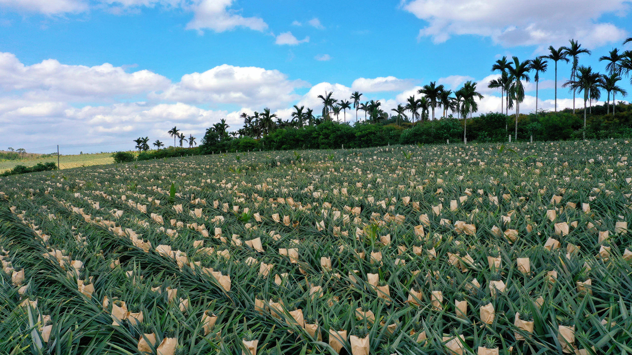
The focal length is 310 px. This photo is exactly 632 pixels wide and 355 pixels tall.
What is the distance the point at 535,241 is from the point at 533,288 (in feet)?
1.97

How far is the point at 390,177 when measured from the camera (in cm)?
356

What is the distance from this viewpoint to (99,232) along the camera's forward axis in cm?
235

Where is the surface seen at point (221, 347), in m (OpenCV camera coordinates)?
(-0.30, 0.53, 0.98)

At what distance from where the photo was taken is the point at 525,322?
0.95 m

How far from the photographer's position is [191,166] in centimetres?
764

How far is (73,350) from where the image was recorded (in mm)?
1100

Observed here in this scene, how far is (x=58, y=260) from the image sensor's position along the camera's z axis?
6.03 ft

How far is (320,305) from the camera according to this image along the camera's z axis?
1255 mm

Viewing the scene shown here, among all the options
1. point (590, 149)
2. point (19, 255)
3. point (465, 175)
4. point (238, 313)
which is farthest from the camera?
point (590, 149)

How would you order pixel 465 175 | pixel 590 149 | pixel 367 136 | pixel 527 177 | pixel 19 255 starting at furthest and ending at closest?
pixel 367 136 → pixel 590 149 → pixel 465 175 → pixel 527 177 → pixel 19 255

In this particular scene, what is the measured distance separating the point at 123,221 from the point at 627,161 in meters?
5.38

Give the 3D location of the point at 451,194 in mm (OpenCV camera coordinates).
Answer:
(1117, 139, 2574)

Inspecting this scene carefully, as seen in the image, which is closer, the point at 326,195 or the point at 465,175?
the point at 326,195

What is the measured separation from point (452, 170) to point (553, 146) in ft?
12.4

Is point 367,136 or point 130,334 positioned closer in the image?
point 130,334

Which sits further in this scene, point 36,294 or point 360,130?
point 360,130

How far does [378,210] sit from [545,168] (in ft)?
8.22

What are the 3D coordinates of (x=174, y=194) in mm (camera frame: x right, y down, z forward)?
(-1579, 194, 3482)

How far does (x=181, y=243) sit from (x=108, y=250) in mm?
608

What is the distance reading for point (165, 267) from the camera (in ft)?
5.95

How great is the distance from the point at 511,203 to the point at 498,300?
1.19m

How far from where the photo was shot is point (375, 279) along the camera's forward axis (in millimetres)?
1293
